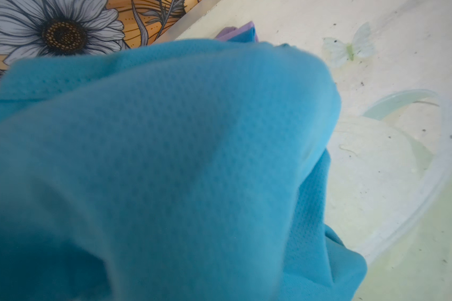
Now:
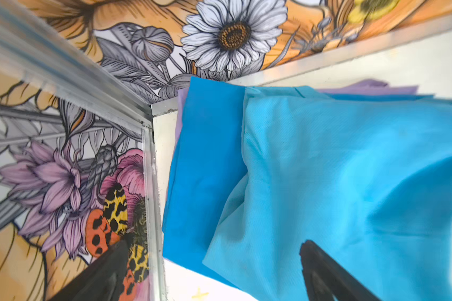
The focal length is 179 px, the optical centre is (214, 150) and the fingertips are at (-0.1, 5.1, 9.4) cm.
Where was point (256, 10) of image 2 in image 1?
[59, 0]
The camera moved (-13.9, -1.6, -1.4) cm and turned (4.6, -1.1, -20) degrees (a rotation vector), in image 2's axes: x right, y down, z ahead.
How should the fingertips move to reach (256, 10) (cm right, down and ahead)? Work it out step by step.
In image 1: (59, 0)
Lens distortion: small
Corrected for the turn = (59, 0) rotated by (-4.6, 1.1, 20) degrees = (128, -14)
Disparity in x = 128 - 256 = -128 px
Pixels from centre = 128 - 214 = -86 px
Depth = (focal length × move right - pixels from centre × move ahead) / disparity = (179 × (-13.9) - (-86) × (-1.4)) / (-128) = (-2488.1 - 120.4) / (-128) = -2608.5 / (-128) = 20.4 cm
Right of the camera ≈ 4.8 cm
Down from the camera ≈ -15.0 cm
Offset = (right, down, depth) - fingertips = (4.8, -15.0, 20.4) - (-0.1, 5.1, 9.4) = (4.9, -20.1, 11.0) cm
Between the fingers? no
